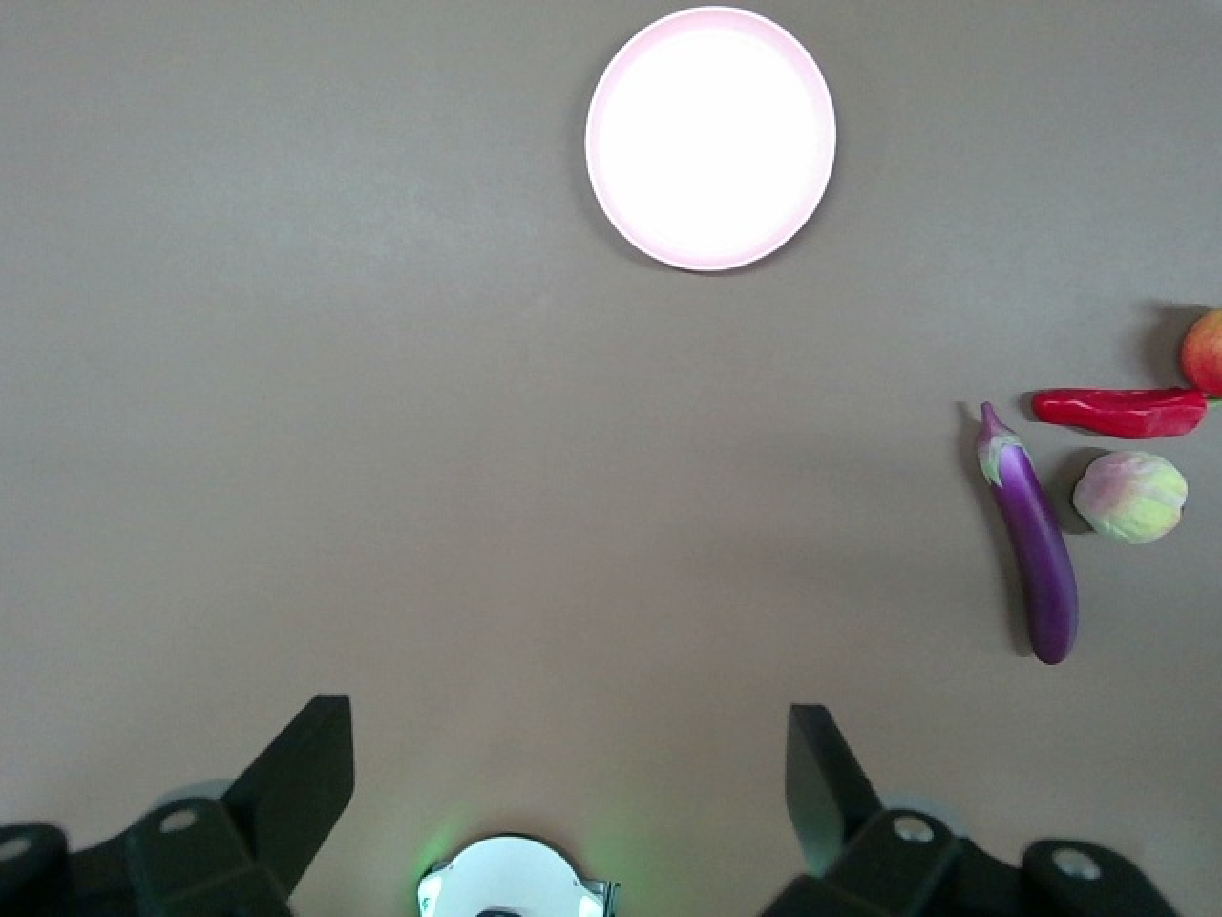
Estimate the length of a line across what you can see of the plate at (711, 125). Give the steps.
Real size ≈ 19.9 cm
Edges: (587, 138), (835, 138)
Apparent size = 835 − 587 = 248 px
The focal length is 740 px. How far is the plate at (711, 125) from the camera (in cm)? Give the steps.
Depth = focal length × real size ÷ apparent size = 740 × 19.9 ÷ 248 = 59.4 cm
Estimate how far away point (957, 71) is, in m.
0.596
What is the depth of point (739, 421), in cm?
65.7
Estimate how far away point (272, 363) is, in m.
0.660
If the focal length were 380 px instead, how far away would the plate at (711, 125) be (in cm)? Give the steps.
Depth = focal length × real size ÷ apparent size = 380 × 19.9 ÷ 248 = 30.5 cm
